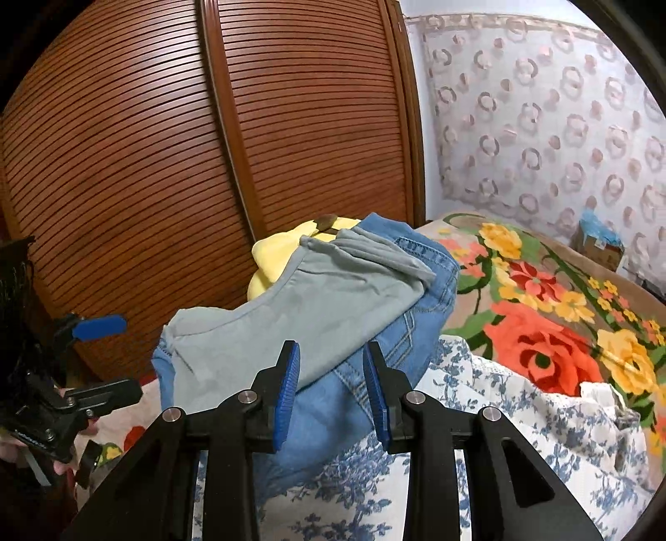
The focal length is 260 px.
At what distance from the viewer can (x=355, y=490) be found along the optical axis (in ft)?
0.52

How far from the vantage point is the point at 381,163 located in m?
0.90

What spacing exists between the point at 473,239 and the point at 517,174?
945 millimetres

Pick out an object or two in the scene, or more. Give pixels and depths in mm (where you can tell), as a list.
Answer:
- brown slatted wardrobe (208, 146): 543 mm
- jeans (421, 308)
- pants (300, 316)
- plush toy (275, 258): 524 mm

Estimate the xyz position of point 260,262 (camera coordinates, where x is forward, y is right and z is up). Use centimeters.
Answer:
(53.7, -14.2, 5.3)

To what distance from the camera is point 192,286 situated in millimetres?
669

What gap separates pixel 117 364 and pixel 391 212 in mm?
1143

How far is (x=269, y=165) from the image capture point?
0.66m

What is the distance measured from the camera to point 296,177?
0.73 meters

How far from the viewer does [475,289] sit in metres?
0.67

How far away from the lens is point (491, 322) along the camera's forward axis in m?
0.57

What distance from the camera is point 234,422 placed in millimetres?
68

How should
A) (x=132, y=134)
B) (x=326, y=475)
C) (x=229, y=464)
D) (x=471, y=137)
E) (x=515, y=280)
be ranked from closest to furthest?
(x=229, y=464)
(x=326, y=475)
(x=132, y=134)
(x=515, y=280)
(x=471, y=137)

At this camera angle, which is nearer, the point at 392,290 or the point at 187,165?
the point at 392,290

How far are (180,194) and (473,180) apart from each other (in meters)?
1.81

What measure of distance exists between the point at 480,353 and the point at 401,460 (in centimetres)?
44.5

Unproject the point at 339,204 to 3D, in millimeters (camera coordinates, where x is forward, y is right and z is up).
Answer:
(865, 37, 281)

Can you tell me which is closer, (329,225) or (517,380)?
(517,380)
